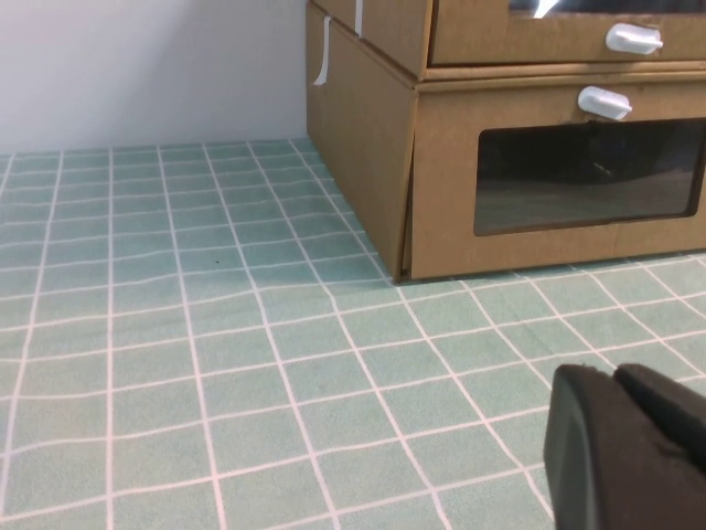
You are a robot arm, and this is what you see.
Which is at less depth: the spot at (403, 244) or the pale wall @ (145, 66)?
spot at (403, 244)
Which is the more distant of the spot at (282, 64) and the spot at (346, 513)?
spot at (282, 64)
Please tell me the depth of the spot at (180, 261) as seen from the camera. (in cm) Just the number.
49
What is the direct line distance between the pale wall @ (145, 66) and the spot at (245, 387)? (in cm) Just the number.
42
Based on this photo, what's the distance between the spot at (346, 513) and the spot at (643, 97)? (in cm) Just the number.
33
